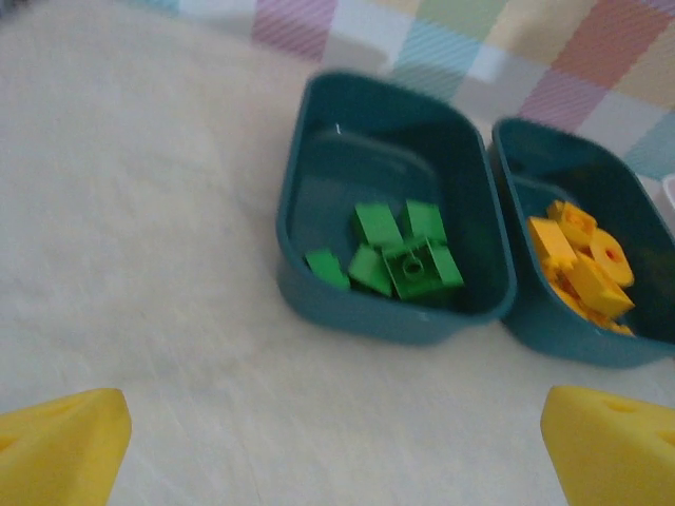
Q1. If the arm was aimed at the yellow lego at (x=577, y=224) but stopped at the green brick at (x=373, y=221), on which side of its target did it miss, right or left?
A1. left

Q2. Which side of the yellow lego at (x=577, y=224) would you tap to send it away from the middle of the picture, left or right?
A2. left

